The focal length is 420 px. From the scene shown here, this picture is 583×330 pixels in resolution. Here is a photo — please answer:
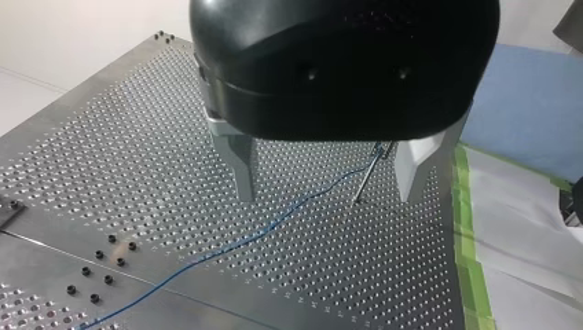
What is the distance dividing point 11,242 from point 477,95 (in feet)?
4.14

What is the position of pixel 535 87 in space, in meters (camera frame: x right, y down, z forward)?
(0.749, -0.284, 1.314)

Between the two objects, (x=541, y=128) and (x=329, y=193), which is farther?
(x=541, y=128)

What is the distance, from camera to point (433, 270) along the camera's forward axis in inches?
27.96

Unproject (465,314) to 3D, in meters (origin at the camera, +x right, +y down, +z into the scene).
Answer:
(0.264, 0.213, 0.656)

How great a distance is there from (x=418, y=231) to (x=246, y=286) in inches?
14.10

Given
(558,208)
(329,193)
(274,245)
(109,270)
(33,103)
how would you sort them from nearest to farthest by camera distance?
(109,270), (274,245), (329,193), (558,208), (33,103)

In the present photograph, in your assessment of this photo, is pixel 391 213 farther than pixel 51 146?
Yes

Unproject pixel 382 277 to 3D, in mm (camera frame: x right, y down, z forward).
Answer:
(138, 158, 668)

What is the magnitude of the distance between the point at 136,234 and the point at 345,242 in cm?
32.9

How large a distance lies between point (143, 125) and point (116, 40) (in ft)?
3.68

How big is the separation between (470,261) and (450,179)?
0.25 m

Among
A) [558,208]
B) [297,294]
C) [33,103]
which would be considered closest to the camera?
[297,294]

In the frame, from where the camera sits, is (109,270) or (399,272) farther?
(399,272)

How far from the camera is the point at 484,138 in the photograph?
1.24 metres

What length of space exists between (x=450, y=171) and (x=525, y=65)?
0.64 metres

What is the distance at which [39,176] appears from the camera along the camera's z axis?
63.1cm

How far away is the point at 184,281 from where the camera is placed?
1.850 ft

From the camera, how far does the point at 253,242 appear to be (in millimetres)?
648

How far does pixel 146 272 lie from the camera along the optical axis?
558 millimetres

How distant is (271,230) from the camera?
2.224 ft

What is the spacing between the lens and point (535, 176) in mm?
1083

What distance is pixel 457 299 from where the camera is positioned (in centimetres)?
67.5
